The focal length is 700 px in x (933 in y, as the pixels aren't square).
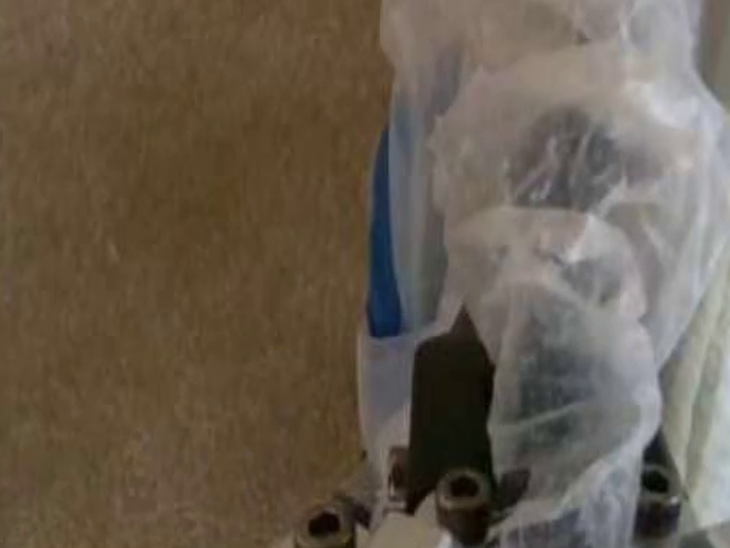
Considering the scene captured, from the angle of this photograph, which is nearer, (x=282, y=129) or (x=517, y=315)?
(x=517, y=315)

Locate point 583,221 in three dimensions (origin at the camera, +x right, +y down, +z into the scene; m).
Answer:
(0.034, -0.006, 0.107)

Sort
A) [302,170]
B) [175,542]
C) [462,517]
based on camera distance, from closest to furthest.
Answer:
[462,517] → [175,542] → [302,170]

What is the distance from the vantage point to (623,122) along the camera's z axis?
10.8cm

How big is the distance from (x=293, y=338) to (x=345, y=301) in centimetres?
3.2

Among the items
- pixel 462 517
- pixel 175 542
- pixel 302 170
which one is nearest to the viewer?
pixel 462 517

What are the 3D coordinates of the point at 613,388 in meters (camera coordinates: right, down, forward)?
(0.037, 0.013, 0.101)

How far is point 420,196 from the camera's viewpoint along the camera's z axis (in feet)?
0.467

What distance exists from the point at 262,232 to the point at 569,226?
1.004 feet

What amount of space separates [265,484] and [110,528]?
0.259 ft

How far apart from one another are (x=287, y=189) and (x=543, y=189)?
0.302 meters

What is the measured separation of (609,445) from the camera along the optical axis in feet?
0.327

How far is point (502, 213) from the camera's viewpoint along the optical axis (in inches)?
4.50

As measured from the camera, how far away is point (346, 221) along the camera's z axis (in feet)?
1.316

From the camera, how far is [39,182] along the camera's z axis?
1.328 ft

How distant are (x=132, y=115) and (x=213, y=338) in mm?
107

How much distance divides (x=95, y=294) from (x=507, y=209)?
1.068ft

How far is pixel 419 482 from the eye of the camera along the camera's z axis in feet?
0.357

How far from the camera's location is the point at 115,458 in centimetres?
37.6

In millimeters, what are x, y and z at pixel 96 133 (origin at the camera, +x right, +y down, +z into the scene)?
(-148, -58, 410)

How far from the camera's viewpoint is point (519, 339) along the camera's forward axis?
0.105 metres

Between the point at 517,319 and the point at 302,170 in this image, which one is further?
the point at 302,170
